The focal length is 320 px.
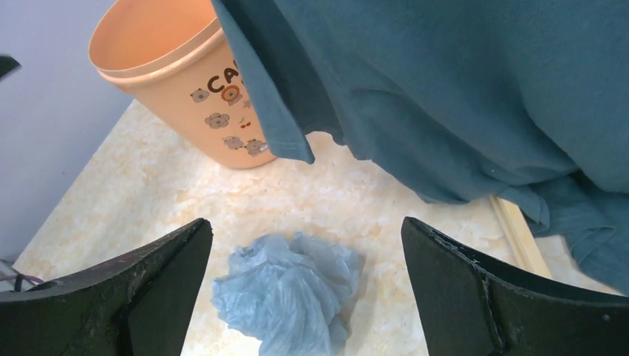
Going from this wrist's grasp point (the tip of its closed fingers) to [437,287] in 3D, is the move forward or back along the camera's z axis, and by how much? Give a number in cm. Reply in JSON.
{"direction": "back", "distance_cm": 4.0}

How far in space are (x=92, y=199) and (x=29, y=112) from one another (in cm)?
22.3

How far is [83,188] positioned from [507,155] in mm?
773

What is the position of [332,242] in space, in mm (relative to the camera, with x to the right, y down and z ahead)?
(24, 84, 435)

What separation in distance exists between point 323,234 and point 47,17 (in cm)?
72.4

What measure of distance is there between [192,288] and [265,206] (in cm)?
37.5

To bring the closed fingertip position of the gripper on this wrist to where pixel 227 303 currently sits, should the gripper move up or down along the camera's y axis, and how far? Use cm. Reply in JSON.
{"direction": "down", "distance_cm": 11.0}

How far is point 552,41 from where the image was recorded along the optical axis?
182mm

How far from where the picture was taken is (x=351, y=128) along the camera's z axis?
11.31 inches

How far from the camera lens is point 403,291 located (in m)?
0.376

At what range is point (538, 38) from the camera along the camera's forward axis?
7.20 inches

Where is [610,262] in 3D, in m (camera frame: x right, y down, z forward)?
(0.299, 0.083, 0.320)

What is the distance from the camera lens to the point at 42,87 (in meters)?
0.666

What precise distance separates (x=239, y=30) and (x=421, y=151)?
0.183m

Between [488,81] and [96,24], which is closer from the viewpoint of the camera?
[488,81]

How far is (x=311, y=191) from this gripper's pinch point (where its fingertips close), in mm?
335

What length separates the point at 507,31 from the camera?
0.610 ft

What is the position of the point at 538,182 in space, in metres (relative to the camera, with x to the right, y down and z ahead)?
(0.235, 0.002, 0.333)

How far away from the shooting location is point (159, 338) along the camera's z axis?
0.098 metres

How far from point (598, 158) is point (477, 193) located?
0.353ft

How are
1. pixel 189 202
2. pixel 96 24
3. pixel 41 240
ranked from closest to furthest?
pixel 189 202, pixel 41 240, pixel 96 24

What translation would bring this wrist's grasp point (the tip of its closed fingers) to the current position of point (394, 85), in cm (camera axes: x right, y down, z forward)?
(6.4, -9.1, 8.9)

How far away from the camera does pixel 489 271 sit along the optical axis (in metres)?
0.086

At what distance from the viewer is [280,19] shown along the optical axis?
21.5 cm

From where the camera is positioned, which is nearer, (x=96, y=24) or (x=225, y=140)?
(x=225, y=140)

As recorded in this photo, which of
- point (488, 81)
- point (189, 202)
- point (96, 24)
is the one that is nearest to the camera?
point (488, 81)

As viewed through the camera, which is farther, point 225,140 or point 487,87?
point 225,140
